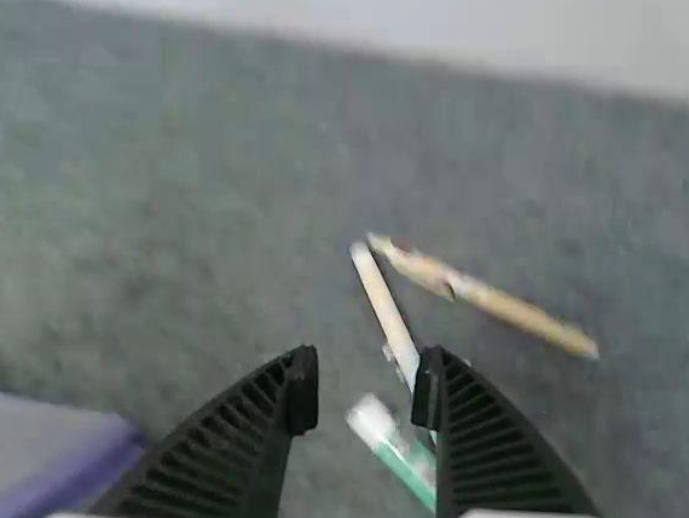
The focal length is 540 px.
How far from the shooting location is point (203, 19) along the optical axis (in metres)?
0.39

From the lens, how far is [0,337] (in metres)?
0.29

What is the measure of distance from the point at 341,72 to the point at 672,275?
25.0 cm

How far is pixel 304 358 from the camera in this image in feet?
0.39

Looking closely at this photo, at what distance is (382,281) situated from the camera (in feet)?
1.00

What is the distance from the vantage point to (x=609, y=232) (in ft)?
1.09

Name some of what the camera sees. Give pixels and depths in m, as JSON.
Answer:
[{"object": "cream pen", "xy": [382, 299], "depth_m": 0.298}, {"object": "wooden pencil", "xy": [484, 294], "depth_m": 0.310}, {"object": "green-and-white pen", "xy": [387, 441], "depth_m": 0.272}]

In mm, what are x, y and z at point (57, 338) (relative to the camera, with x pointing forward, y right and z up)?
(290, -149, -41)

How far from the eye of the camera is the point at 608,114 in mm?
372

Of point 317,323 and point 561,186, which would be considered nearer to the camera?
point 317,323

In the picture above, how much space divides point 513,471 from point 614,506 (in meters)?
0.23

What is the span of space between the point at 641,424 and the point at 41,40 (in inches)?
17.44

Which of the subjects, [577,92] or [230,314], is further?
[577,92]

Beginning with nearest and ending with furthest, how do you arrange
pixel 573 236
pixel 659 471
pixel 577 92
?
1. pixel 659 471
2. pixel 573 236
3. pixel 577 92

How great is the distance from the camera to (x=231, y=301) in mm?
303

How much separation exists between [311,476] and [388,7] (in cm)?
31.1

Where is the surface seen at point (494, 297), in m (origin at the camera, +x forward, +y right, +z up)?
(0.310, 0.086, -0.022)

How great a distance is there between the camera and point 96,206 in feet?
1.07
